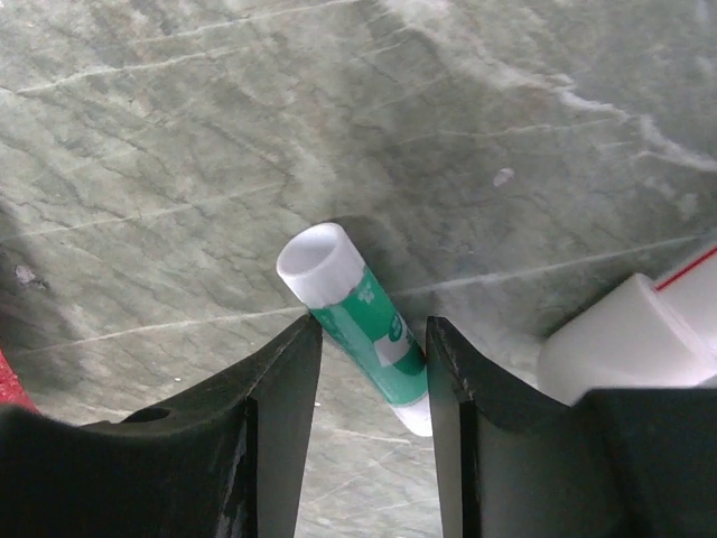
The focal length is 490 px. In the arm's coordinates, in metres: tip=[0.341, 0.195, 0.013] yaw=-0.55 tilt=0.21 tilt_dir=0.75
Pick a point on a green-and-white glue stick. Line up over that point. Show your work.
Green-and-white glue stick: at (356, 308)
Spot straight below the gripper: (373, 327)
Offset right in the picture: about -0.004 m
Offset up in the picture: about 0.020 m
Picture right, in the arm's axes = (cos(yaw), sin(yaw)) = (cos(-0.55), sin(-0.55)) = (0.853, -0.523)
Picture up, in the arm's axes = (-sin(yaw), cos(yaw)) = (0.523, 0.853)
Move = offset right * picture right + offset up * picture up = -0.004 * (0.853, -0.523) + 0.020 * (0.523, 0.853) = (0.007, 0.019) m
New position = tip + move = (0.341, 0.195) + (0.007, 0.019) = (0.348, 0.214) m
Length of the move = sqrt(0.007^2 + 0.019^2) = 0.02025 m
Lined up to begin with (within 0.02 m)? 0.02025 >= 0.02, so no
